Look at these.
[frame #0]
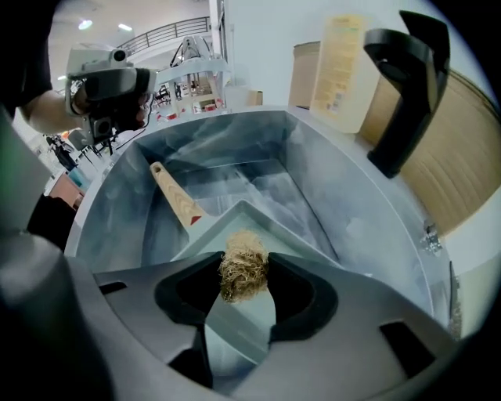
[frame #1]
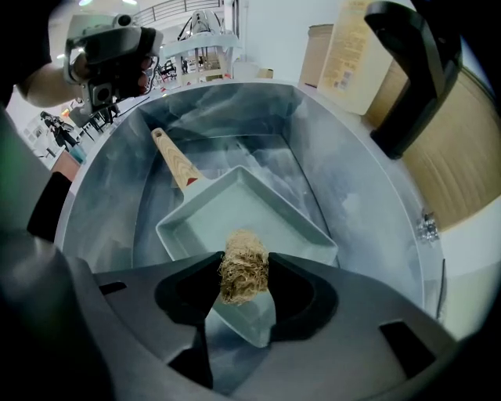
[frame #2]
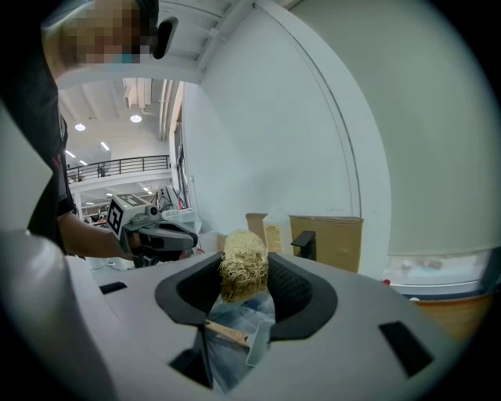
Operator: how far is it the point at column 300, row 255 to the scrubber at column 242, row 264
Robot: Around 31.1cm.
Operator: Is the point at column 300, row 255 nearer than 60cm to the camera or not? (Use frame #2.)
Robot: Yes.
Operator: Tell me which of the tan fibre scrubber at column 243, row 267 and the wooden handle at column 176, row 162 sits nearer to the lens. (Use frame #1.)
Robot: The tan fibre scrubber.
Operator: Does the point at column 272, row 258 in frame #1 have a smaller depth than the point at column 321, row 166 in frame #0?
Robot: Yes.
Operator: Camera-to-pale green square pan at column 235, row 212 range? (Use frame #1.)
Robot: Around 18.5cm.
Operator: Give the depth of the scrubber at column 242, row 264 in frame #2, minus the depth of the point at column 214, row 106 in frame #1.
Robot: -11.8cm.
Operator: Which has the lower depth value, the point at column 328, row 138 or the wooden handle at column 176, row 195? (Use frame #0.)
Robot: The point at column 328, row 138.
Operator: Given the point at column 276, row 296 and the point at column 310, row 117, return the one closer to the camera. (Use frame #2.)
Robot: The point at column 276, row 296.
